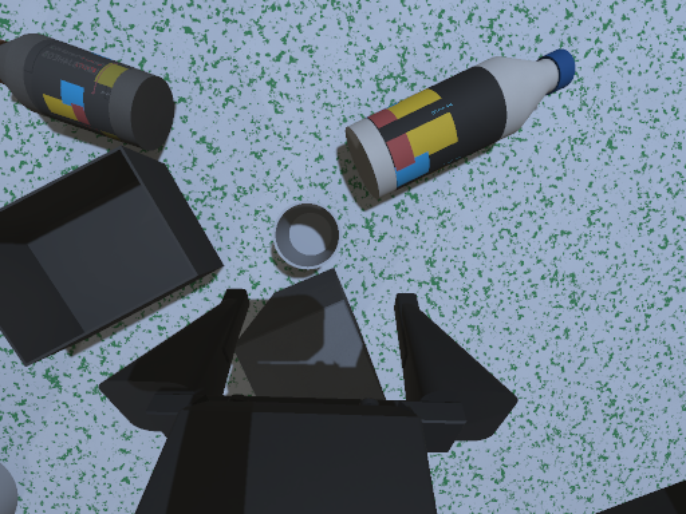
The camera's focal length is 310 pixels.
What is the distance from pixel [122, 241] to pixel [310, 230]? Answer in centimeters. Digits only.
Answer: 16.3
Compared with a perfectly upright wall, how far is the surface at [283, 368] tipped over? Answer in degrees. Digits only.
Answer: 90
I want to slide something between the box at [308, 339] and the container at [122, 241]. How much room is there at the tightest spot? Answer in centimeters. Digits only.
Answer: 5.1
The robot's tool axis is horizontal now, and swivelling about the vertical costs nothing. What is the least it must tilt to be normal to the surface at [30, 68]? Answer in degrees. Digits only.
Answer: 84
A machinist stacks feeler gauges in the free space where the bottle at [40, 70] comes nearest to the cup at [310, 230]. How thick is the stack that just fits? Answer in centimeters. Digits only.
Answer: 11.9
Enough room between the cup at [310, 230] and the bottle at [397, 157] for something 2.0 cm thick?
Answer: Yep.
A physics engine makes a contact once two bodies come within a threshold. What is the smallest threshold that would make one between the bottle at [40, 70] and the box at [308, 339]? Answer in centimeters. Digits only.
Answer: 15.1
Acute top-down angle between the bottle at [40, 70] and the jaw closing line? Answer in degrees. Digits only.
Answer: 17
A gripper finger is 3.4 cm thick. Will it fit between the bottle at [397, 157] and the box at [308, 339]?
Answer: Yep.
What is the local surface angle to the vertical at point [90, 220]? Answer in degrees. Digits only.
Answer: 90
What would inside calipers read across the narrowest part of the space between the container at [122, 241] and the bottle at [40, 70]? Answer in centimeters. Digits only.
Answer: 0.5
